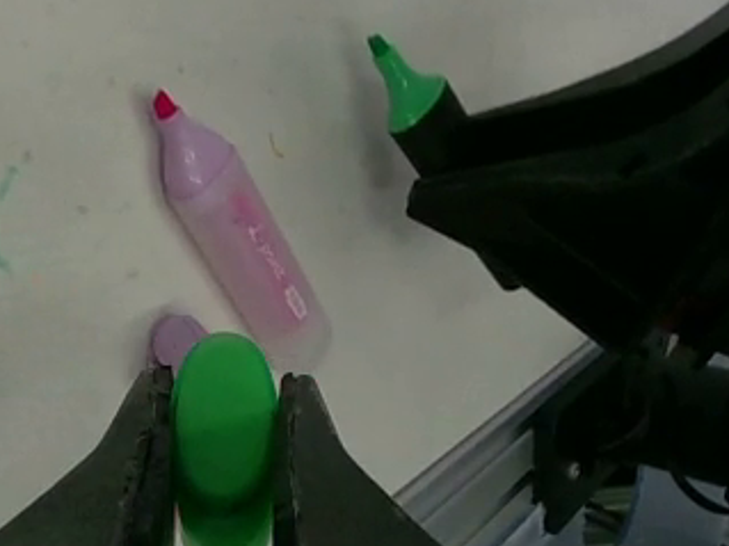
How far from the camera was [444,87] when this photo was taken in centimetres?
27.6

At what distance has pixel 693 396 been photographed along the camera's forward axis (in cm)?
47.3

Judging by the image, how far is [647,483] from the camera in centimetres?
59.3

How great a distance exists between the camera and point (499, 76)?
371mm

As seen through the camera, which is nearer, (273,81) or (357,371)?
(273,81)

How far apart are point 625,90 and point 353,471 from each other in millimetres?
188

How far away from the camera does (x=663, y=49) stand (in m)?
0.259

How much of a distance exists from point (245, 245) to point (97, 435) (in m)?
0.064

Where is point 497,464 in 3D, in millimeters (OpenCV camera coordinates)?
(61, 89, 424)

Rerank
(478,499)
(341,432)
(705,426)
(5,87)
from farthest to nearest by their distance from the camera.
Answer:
(705,426), (478,499), (341,432), (5,87)

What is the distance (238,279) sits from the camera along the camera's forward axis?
25.0cm

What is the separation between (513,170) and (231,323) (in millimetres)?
93

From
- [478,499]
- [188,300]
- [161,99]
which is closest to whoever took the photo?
[161,99]

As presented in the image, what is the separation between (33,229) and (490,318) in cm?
23.8

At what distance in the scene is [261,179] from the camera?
10.39 inches

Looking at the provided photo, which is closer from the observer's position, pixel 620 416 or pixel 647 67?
pixel 647 67

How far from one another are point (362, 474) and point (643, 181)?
152 mm

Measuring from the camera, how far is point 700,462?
46.8cm

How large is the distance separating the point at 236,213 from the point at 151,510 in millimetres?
146

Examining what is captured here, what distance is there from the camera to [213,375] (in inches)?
4.96

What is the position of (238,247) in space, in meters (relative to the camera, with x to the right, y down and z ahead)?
(-0.035, -0.007, 0.243)

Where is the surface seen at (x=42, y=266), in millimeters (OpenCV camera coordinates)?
(-77, -2, 207)
